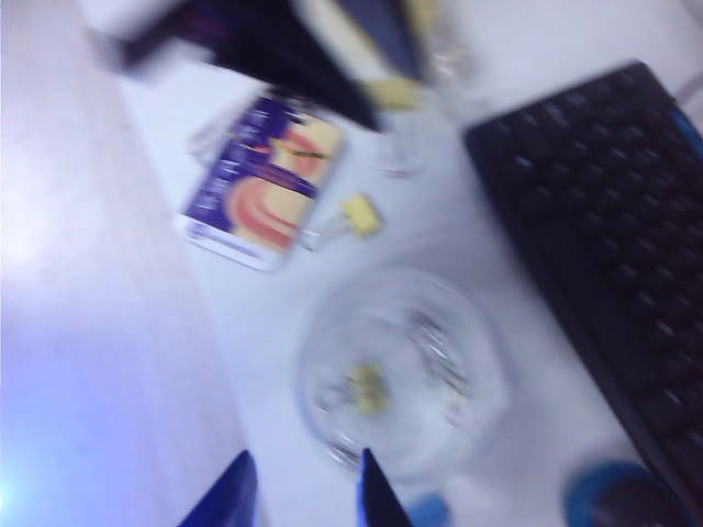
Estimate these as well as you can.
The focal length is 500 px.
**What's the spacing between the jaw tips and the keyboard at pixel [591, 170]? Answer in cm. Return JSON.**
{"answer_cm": 29.1}

